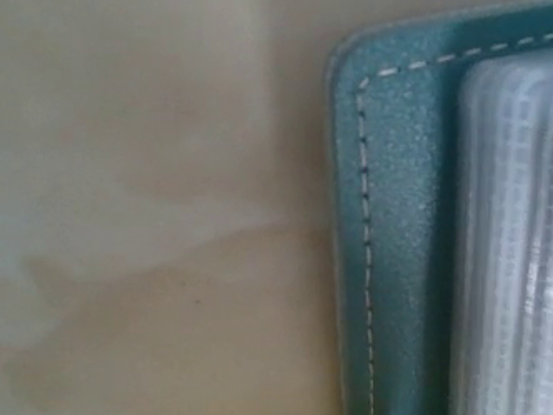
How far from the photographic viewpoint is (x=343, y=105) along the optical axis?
2.52 inches

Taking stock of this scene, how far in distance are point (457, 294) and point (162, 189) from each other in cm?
3.5

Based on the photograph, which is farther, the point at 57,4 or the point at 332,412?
the point at 332,412

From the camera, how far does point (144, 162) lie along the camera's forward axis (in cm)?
6.5

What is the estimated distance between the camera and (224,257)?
7.2 cm

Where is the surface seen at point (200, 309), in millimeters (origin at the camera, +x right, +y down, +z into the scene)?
(-8, 11, 74)

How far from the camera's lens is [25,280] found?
0.222 feet

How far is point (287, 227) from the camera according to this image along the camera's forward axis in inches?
2.83

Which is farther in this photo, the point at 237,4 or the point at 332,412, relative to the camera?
the point at 332,412

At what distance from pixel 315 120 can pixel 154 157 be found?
0.016 m

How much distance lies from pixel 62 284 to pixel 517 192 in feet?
0.152

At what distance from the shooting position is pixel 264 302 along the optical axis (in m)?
0.076

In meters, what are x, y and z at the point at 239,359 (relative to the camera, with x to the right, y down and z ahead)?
(-0.004, 0.018, 0.078)

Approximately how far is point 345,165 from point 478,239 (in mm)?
16

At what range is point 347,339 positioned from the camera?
77mm

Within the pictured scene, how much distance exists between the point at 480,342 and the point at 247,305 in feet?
0.089

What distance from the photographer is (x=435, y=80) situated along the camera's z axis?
0.206 feet

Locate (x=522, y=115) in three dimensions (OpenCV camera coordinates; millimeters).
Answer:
(23, -8, 58)

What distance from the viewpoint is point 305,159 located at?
0.069m
